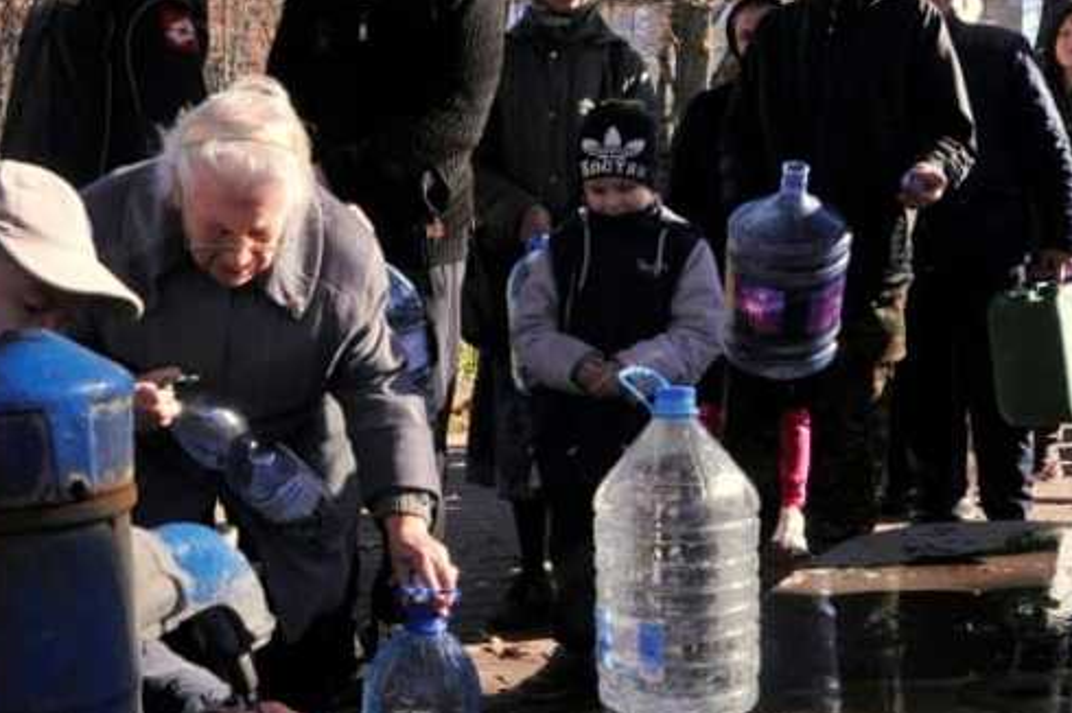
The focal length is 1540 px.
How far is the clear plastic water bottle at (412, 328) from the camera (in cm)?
404.3
